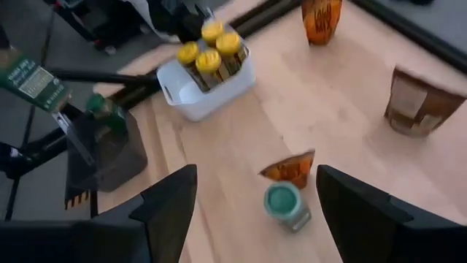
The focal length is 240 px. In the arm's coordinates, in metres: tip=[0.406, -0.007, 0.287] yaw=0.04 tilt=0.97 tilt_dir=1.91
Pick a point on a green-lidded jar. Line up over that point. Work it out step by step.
Green-lidded jar: at (286, 207)
Where the gripper would land: (322, 242)
Gap right in the image ≈ -0.025 m
Gap up in the image ≈ 0.028 m
Image right, in the arm's axes = (cos(yaw), sin(yaw)) = (cos(0.04), sin(0.04)) = (0.999, 0.040)
Image up, in the arm's axes = (-sin(yaw), cos(yaw)) = (-0.040, 0.999)
Move = gap right × image right + gap up × image up = -0.025 × (0.999, 0.040) + 0.028 × (-0.040, 0.999) = (-0.026, 0.027) m
Goal = tip + move = (0.406, -0.007) + (-0.026, 0.027) = (0.380, 0.020) m
Distance to move = √((-0.026)² + 0.027²) = 0.037 m
Already lined up (within 0.02 m)? 0.037 ≥ 0.02, so no
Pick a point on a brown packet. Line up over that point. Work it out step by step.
Brown packet: at (422, 105)
Where the gripper would land: (322, 242)
Gap right in the image ≈ 0.160 m
Gap up in the image ≈ 0.148 m
Image right, in the arm's axes = (cos(yaw), sin(yaw)) = (cos(0.04), sin(0.04)) = (0.999, 0.040)
Image up, in the arm's axes = (-sin(yaw), cos(yaw)) = (-0.040, 0.999)
Move = gap right × image right + gap up × image up = 0.160 × (0.999, 0.040) + 0.148 × (-0.040, 0.999) = (0.154, 0.154) m
Goal = tip + move = (0.406, -0.007) + (0.154, 0.154) = (0.560, 0.147) m
Distance to move = √(0.154² + 0.154²) = 0.218 m
Already lined up (within 0.02 m)? 0.218 ≥ 0.02, so no
